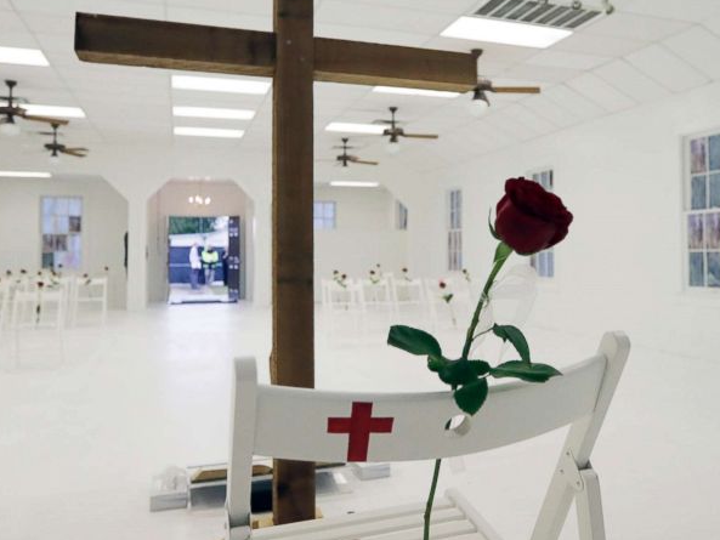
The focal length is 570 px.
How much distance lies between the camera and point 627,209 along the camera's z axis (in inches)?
261

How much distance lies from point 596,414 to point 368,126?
8090mm

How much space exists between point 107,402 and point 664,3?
5061 mm

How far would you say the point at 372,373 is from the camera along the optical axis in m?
4.88

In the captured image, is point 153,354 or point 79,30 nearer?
point 79,30

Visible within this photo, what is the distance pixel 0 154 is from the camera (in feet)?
31.1

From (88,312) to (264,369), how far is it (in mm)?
6679

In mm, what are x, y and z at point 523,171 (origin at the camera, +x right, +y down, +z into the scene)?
(2435, -1471, 8516)

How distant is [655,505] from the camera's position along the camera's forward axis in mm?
2254

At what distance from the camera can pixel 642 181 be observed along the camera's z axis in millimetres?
6393

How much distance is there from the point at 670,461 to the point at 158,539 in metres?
2.31

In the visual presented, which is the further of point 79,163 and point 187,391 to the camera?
point 79,163

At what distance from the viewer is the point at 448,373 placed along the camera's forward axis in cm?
76

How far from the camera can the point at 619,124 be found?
22.0 ft

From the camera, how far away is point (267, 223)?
408 inches

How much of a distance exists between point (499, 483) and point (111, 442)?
1.99 m

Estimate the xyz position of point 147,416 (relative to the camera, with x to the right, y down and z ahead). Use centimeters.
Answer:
(-133, 92, 350)

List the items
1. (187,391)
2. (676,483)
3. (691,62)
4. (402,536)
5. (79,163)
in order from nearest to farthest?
(402,536)
(676,483)
(187,391)
(691,62)
(79,163)

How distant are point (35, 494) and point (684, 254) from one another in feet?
19.6

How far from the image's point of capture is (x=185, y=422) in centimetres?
339

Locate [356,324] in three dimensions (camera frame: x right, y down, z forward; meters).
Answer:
(-0.06, 0.77, 8.05)

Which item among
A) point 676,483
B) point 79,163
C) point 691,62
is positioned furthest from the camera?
point 79,163

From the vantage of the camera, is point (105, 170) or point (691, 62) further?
point (105, 170)
